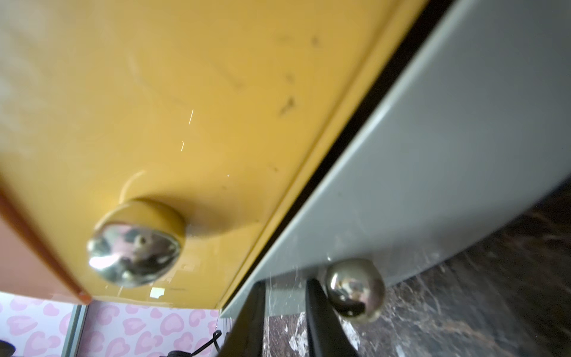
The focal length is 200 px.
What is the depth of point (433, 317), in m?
0.104
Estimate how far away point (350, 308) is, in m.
0.073
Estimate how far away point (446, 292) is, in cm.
10.1
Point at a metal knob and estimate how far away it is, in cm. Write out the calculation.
Location: (354, 280)
Edge pixels: (326, 290), (384, 290)
Apparent size = 384 - 326 = 58 px
True size ≈ 2.1 cm
Depth = focal length · true size / apparent size = 200 · 2.1 / 58 = 7.2 cm
